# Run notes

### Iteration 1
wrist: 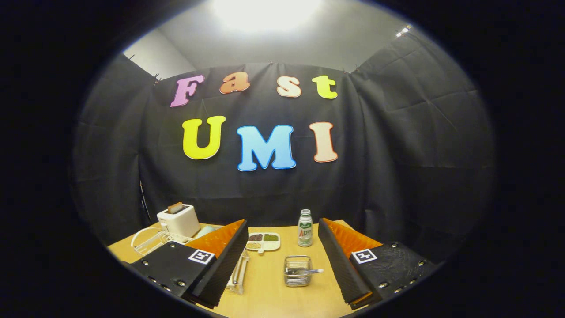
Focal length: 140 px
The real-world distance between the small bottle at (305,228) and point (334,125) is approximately 78 centimeters.

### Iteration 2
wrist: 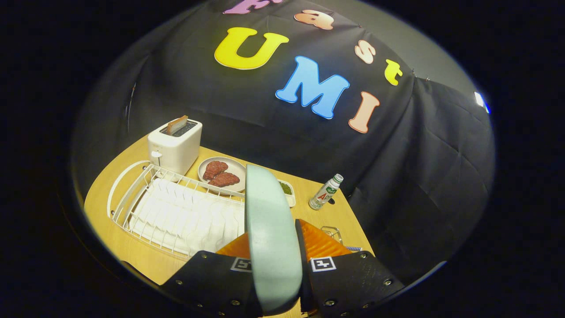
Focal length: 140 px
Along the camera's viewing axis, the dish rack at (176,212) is 29 centimeters out.

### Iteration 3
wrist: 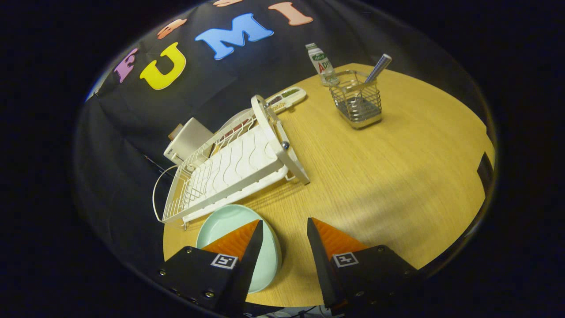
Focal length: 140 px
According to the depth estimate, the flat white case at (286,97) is 44 centimeters from the camera.

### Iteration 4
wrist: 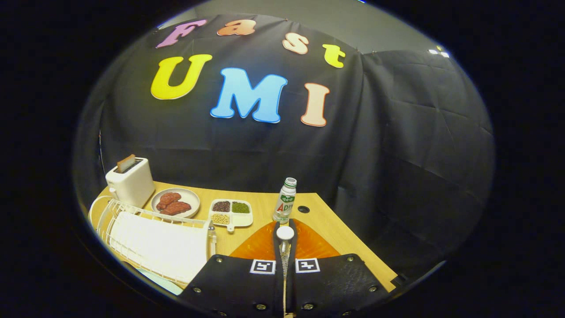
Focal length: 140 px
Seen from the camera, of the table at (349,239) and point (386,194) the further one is point (386,194).
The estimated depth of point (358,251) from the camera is 34 centimeters.
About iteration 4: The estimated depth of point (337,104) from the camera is 80 centimeters.
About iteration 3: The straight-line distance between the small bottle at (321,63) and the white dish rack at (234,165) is 42 centimeters.
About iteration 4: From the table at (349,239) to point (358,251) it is 7 centimeters.
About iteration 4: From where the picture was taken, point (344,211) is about 82 centimeters away.
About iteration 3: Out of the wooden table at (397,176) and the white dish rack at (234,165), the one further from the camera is the white dish rack.
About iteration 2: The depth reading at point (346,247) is 41 centimeters.
